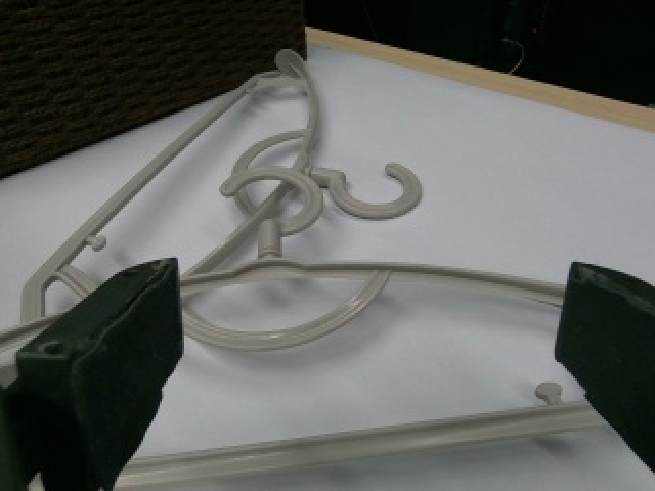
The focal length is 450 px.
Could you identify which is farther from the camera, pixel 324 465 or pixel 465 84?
pixel 465 84

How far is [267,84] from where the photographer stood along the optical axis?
462 mm

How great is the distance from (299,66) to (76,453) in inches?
18.00

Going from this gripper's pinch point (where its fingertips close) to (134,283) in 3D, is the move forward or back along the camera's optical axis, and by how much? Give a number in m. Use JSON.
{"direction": "back", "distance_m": 0.033}

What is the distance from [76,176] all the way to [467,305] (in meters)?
0.32

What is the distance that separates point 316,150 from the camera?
0.36 meters

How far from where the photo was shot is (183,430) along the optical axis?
19.7 centimetres

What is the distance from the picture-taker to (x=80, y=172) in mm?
366

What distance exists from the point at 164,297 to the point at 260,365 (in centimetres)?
14.4

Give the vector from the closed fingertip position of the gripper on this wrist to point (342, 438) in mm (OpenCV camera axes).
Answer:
(-2, 68, 62)

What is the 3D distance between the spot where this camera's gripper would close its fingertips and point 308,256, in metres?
0.16

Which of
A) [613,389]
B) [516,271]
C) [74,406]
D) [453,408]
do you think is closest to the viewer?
[74,406]

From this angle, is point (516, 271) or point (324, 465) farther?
point (516, 271)

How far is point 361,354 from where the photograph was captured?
219 millimetres

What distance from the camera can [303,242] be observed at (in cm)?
28.2

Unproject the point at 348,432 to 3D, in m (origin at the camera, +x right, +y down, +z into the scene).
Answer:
(0.009, 0.075, 0.177)

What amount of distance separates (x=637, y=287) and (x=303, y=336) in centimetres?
15.1

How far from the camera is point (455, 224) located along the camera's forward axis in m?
0.28

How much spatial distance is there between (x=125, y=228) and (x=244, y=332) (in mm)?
148

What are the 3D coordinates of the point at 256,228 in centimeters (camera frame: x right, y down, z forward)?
(-4.6, -1.1, 29.2)

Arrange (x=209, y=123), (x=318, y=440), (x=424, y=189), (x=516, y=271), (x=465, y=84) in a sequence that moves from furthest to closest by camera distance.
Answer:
(x=465, y=84) > (x=209, y=123) > (x=424, y=189) > (x=516, y=271) > (x=318, y=440)

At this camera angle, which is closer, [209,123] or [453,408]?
[453,408]

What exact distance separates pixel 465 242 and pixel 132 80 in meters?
0.32

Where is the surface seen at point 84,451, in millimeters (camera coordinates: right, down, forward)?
(-34, 29, 61)

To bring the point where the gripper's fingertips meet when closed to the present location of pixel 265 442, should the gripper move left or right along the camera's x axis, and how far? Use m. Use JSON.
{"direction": "left", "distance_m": 0.033}

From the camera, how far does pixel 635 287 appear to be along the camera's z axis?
80 millimetres

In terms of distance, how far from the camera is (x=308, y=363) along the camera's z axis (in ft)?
0.71
